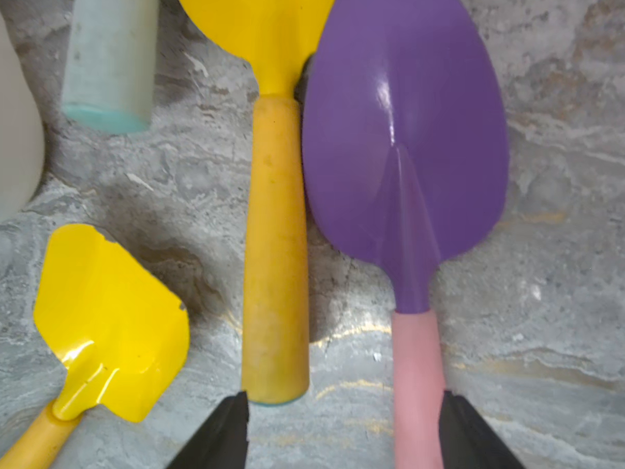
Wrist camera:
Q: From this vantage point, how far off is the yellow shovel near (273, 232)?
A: Close to 0.127 m.
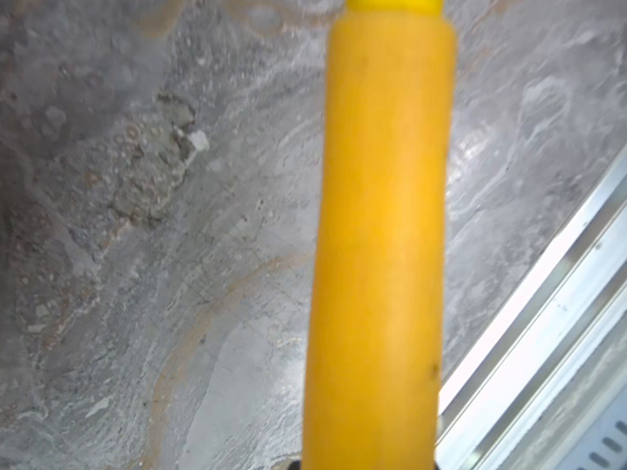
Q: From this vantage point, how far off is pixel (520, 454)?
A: Close to 0.175 m.
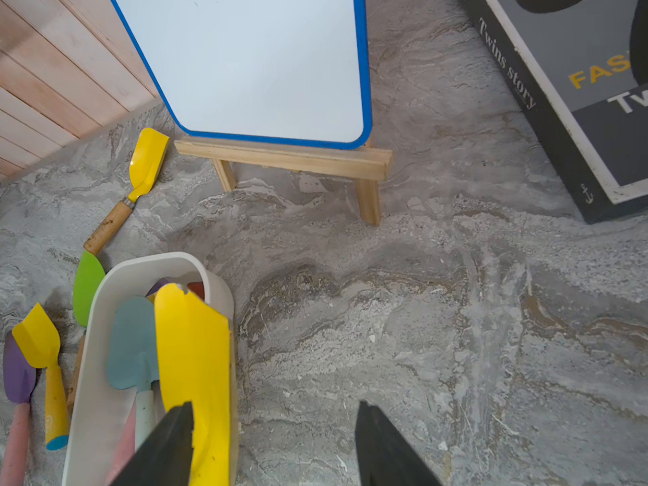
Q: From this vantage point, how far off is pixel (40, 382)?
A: Close to 0.409 m.
